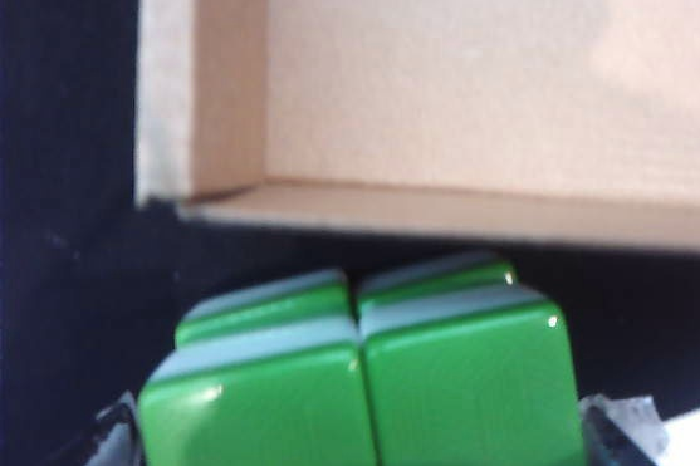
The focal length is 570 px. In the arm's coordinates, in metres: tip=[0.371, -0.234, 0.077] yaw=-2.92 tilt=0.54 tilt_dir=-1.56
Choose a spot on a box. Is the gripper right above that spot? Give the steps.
Box: pixel (541, 69)
Where the gripper would land: (357, 428)
Gap right in the picture ≈ 0.041 m
Gap up in the picture ≈ 0.070 m
Picture right, in the arm's axes = (cos(yaw), sin(yaw)) = (cos(-2.92), sin(-2.92)) = (-0.976, -0.220)
Picture up, in the arm's axes = (-sin(yaw), cos(yaw)) = (0.220, -0.976)
Move = gap right · picture right + gap up · picture up = 0.041 · (-0.976, -0.220) + 0.070 · (0.220, -0.976) = (-0.025, -0.077) m
Goal = tip + move = (0.371, -0.234) + (-0.025, -0.077) = (0.346, -0.311) m
Distance to move = √((-0.025)² + (-0.077)²) = 0.081 m
Lined up (within 0.02 m)? 0.081 ≥ 0.02, so no
